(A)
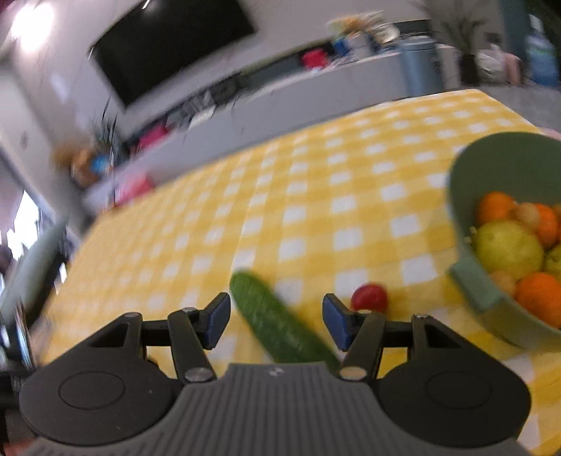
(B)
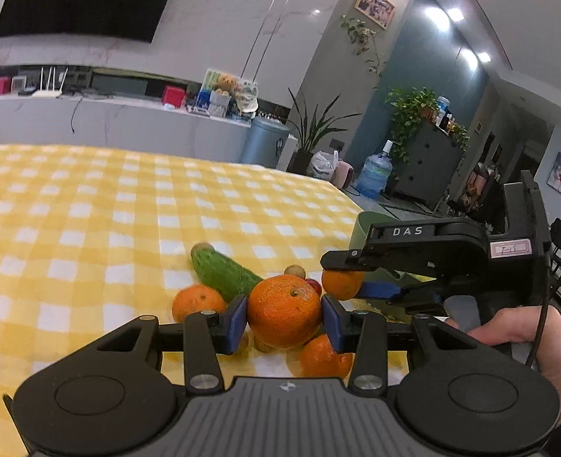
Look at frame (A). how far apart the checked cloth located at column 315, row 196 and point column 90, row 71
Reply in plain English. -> Roughly 92.4 inches.
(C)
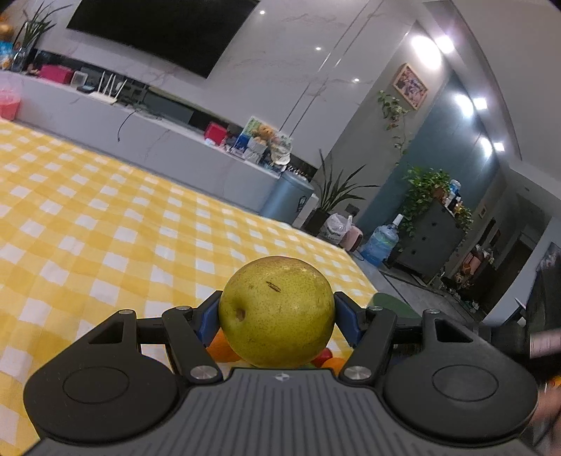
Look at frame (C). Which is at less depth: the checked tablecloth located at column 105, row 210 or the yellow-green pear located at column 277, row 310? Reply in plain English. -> The yellow-green pear.
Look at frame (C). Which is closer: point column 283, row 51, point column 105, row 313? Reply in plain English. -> It looks like point column 105, row 313 is nearer.
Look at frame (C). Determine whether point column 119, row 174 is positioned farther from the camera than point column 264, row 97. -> No.
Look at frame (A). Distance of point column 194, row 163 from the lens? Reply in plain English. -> It's roughly 71.1 inches from the lens.
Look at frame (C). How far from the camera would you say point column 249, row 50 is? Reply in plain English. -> That's 59.0 inches.
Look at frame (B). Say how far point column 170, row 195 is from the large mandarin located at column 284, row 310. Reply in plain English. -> It's about 13.5 inches.
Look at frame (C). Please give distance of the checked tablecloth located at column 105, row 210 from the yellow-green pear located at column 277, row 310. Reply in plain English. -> approx 13.6 inches
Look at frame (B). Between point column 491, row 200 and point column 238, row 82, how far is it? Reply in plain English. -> Approximately 199.1 inches.
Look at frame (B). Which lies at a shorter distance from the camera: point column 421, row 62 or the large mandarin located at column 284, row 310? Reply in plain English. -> It's the large mandarin located at column 284, row 310.
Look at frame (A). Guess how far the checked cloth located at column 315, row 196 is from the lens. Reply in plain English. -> The camera is 13.3 inches from the checked cloth located at column 315, row 196.
